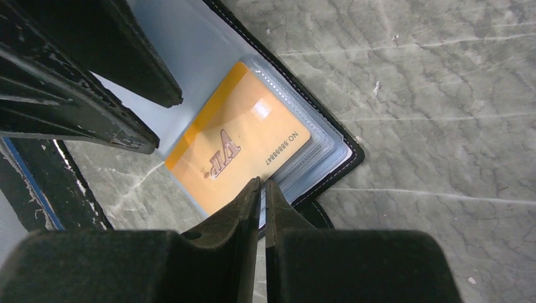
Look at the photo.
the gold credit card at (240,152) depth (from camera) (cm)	15
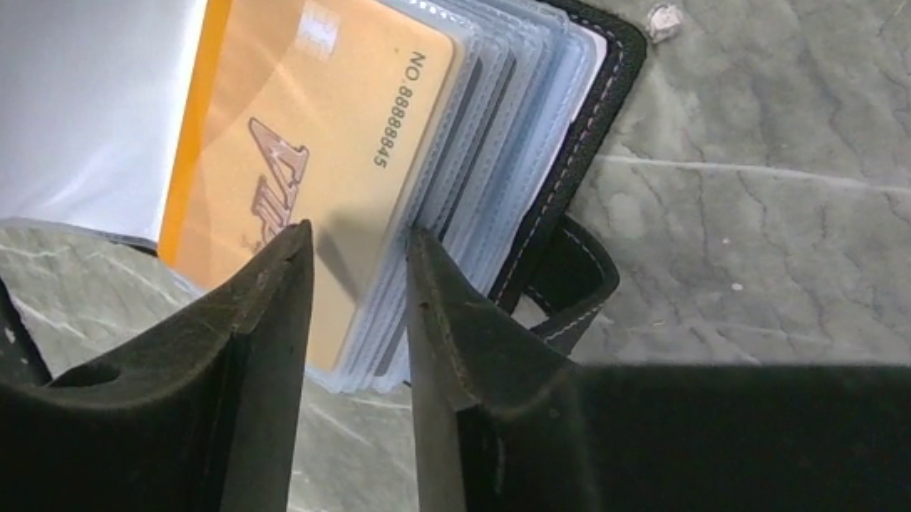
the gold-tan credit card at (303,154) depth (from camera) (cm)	15
